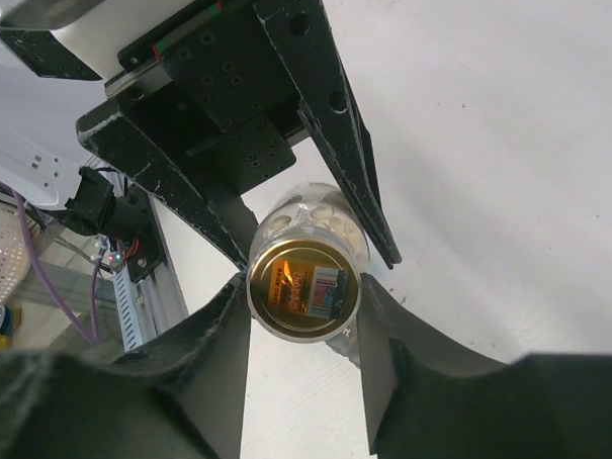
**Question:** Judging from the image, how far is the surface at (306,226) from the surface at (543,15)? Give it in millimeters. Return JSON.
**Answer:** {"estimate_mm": 425}

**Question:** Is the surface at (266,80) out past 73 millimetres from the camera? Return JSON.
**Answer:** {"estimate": true}

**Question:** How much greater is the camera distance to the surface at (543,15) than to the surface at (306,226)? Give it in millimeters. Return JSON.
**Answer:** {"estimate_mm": 267}

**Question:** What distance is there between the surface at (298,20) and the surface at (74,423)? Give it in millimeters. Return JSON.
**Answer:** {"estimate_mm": 133}

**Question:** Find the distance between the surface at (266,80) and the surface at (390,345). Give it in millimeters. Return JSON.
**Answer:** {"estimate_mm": 125}

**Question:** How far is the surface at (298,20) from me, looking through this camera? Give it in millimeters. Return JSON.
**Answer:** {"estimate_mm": 134}

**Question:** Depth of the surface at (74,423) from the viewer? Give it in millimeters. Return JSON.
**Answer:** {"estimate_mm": 36}

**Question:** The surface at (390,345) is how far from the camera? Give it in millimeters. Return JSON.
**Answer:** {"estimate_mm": 82}

